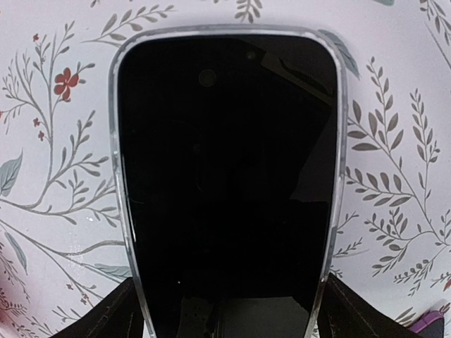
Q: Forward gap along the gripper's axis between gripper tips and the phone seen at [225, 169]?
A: 1.2 cm
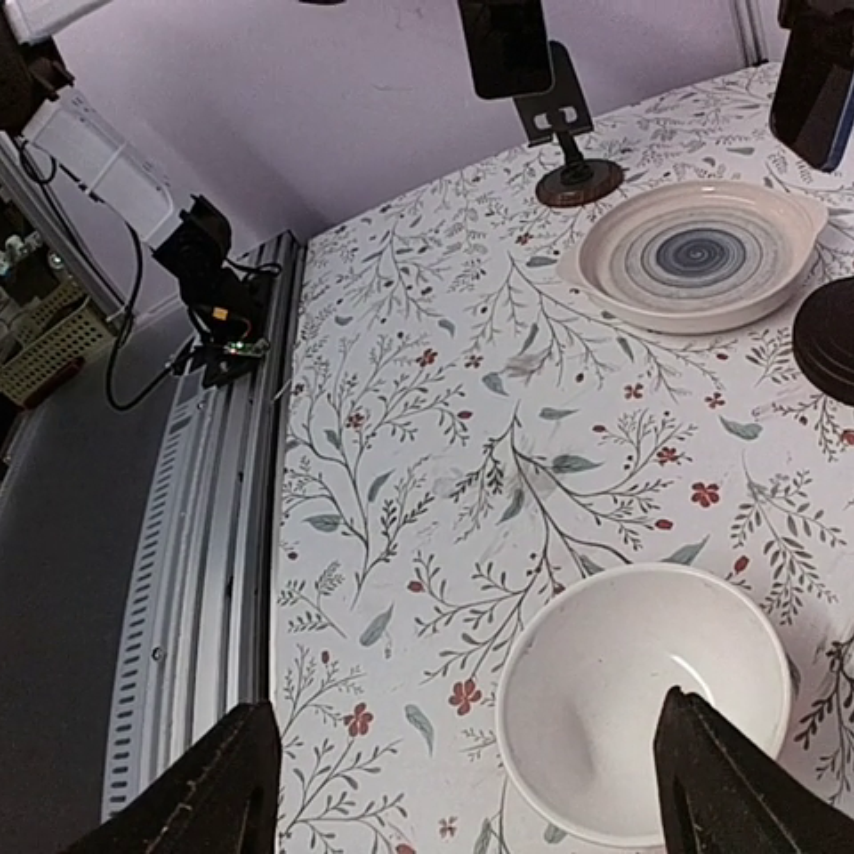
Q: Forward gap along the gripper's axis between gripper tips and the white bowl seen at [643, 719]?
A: 10.0 cm
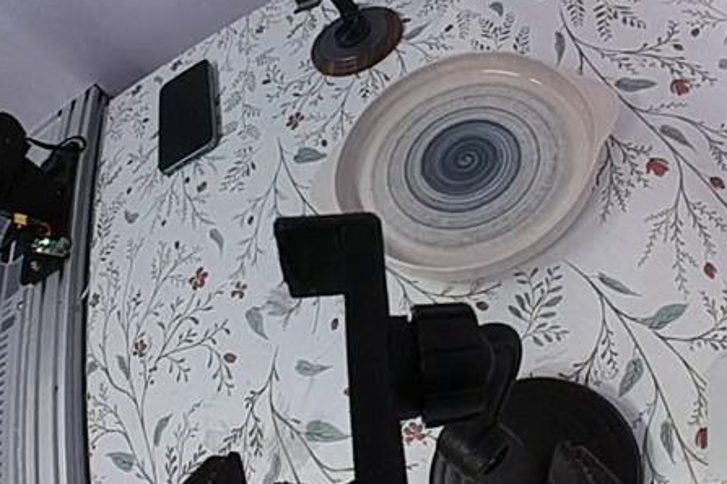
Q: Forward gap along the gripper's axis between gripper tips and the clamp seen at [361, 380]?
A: 1.2 cm
